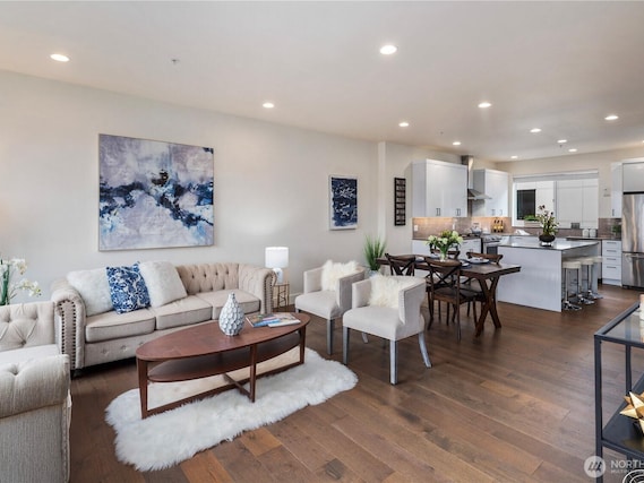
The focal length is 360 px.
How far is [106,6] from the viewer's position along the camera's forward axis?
2411mm

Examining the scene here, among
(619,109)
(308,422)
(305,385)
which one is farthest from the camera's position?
(619,109)

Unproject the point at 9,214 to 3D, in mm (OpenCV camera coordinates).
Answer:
(-3037, -265, 3502)

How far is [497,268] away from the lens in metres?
4.24

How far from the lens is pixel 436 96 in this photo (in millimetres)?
4180

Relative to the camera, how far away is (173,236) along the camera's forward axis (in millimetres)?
4420

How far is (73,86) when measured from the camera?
149 inches

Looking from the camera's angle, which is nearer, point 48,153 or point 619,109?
point 48,153

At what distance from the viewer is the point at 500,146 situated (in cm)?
714

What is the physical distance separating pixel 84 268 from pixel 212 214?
5.07 feet

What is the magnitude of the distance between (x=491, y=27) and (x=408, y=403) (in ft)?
9.46

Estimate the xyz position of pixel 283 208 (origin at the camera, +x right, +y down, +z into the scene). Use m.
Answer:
(-0.59, -0.50, 5.46)

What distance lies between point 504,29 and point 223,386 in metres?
3.50

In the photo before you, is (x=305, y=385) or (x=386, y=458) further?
(x=305, y=385)

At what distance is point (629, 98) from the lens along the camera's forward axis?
422cm

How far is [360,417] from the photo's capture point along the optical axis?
2.47m

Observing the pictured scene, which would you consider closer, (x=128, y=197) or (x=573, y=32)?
(x=573, y=32)

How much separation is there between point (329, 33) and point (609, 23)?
206 cm

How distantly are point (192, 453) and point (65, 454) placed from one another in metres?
0.66

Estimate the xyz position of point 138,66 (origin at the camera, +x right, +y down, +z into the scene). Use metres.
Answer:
(-1.71, -1.63, 3.34)

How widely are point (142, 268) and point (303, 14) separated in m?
2.92

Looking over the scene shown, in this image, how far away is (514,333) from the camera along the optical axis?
4.22m

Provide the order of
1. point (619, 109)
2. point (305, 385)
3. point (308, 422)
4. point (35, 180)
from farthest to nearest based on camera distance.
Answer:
point (619, 109) → point (35, 180) → point (305, 385) → point (308, 422)
